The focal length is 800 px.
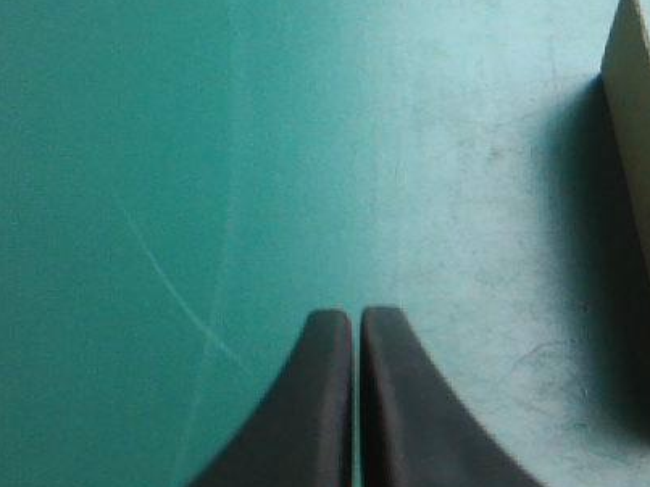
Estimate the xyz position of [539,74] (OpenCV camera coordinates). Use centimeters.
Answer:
(10.0, -7.8, 36.3)

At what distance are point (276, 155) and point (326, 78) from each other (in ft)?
0.144

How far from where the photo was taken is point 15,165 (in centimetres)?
37.0

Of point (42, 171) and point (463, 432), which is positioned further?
point (42, 171)

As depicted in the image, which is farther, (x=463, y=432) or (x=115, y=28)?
(x=115, y=28)

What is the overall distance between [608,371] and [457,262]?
0.077m

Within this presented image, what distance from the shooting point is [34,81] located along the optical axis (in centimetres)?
37.5

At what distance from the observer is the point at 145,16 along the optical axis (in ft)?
1.236

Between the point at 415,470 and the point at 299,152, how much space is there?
29.4cm

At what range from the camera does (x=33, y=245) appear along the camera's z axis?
0.365 m

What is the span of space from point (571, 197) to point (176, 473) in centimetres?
20.7

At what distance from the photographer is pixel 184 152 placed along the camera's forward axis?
36.7cm

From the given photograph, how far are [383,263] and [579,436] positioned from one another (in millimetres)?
108

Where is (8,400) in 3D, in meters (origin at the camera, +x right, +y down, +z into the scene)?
(-0.134, 0.066, 0.356)

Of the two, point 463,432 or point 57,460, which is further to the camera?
point 57,460

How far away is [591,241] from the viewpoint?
1.153 ft

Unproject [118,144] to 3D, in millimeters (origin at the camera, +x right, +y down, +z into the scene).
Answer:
(-95, -46, 369)

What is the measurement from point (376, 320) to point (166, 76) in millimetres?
286

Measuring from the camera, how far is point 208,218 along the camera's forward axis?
362mm

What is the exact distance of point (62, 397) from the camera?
1.166ft

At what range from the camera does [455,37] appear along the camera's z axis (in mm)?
368
